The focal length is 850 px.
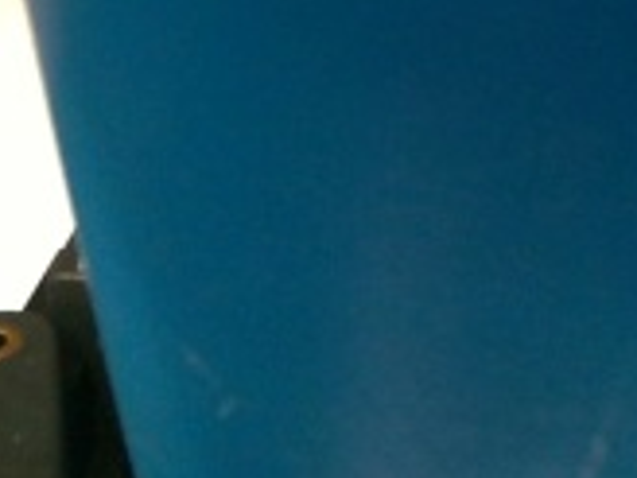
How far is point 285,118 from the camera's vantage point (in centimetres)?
4.6

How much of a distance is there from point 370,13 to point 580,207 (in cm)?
1.7

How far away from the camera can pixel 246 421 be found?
0.063m

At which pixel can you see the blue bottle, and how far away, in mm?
(495, 134), 45 mm

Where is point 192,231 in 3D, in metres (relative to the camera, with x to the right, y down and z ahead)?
(-0.008, -0.001, 0.053)

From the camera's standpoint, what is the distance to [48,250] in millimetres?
260

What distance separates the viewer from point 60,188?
0.276 meters

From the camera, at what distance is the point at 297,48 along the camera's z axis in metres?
0.043

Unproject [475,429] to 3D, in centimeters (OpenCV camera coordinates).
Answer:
(1.1, 1.3, 6.0)

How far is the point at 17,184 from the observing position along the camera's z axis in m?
0.276

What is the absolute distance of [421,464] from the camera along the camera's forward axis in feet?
0.207

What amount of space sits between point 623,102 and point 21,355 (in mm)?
57

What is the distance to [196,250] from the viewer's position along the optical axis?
2.13 inches
